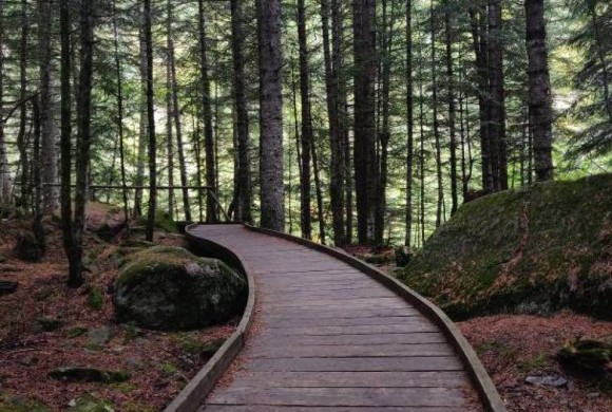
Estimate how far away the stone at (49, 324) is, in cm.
713.3
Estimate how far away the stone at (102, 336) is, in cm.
679.7
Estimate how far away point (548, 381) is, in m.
4.172
